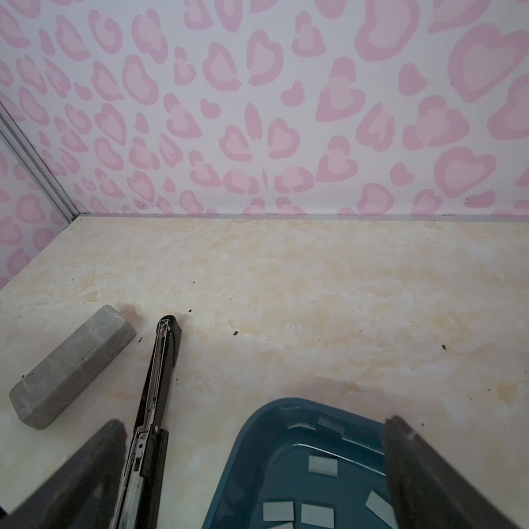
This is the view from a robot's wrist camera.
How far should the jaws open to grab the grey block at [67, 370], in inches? 2.7 inches
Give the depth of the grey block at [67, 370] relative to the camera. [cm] 39.0 centimetres
